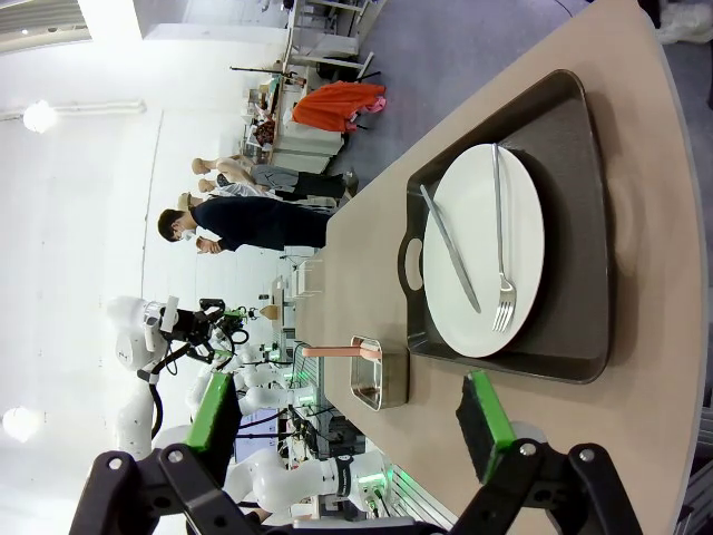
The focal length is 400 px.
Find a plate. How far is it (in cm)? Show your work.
Location: (489, 240)
Edge pixels: (477, 357), (489, 144)
Apparent span = sqrt((489 - 477)**2 + (357 - 144)**2) = 213 px
Actual span ~ 25.5 cm
Depth = focal length * actual span / apparent span = 400 * 25.5 / 213 = 47.9 cm
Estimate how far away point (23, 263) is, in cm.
359.0
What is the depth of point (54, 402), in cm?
366.5
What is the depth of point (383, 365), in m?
0.665
